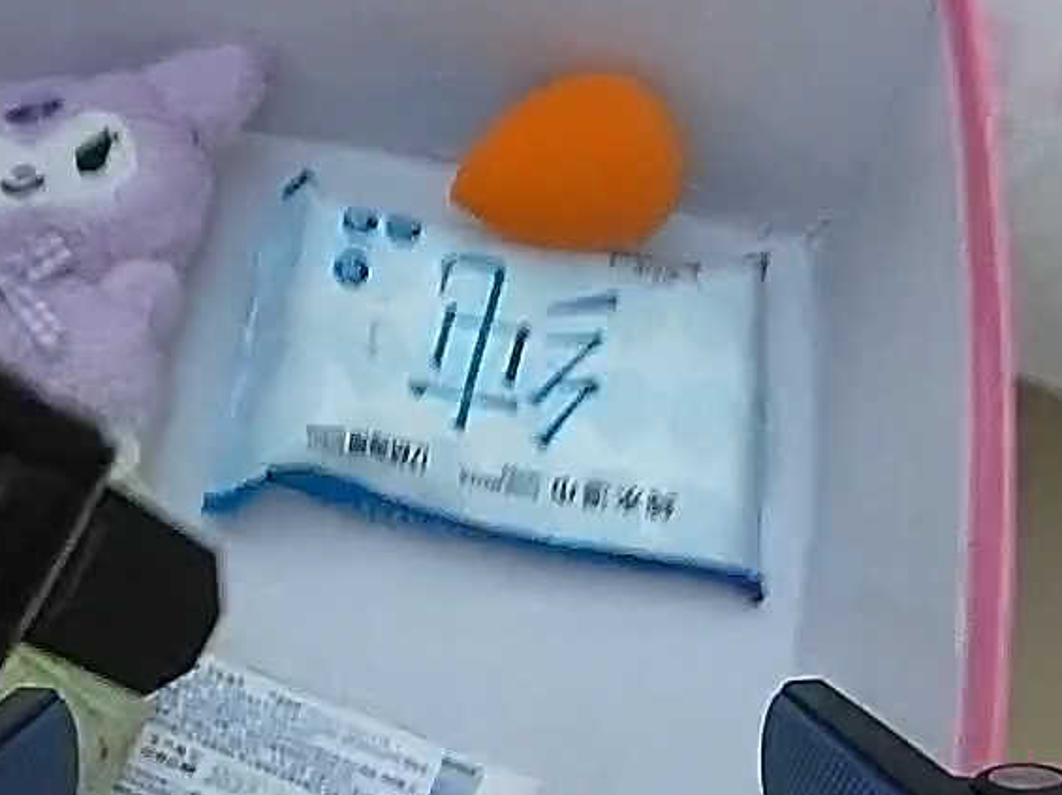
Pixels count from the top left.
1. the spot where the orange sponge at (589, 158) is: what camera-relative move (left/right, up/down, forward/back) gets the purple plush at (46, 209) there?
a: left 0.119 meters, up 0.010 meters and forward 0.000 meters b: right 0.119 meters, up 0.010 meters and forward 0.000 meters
b: right 0.119 meters, up 0.010 meters and forward 0.000 meters
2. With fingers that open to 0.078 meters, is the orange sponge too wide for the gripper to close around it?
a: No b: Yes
a: No
